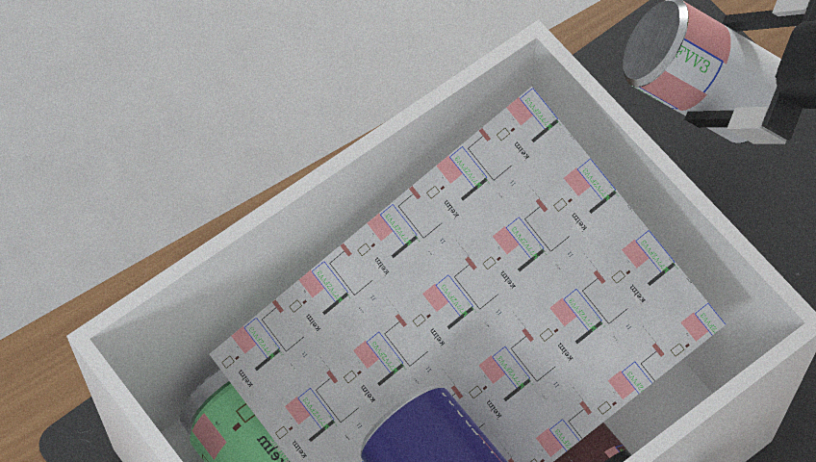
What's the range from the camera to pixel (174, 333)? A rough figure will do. The image puts pixel (174, 333) at a depth of 1.3 m.
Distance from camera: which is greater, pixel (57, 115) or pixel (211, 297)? Comparing pixel (211, 297) and pixel (57, 115), the more distant object is pixel (57, 115).
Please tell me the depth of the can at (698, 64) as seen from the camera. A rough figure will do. The range from the camera to the can at (698, 64) is 1.4 m.
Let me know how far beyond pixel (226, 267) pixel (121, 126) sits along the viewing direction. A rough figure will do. Pixel (121, 126) is farther from the camera than pixel (226, 267) by 1.2 m.
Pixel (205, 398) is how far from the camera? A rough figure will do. Looking through the camera, pixel (205, 398) is about 1.4 m away.
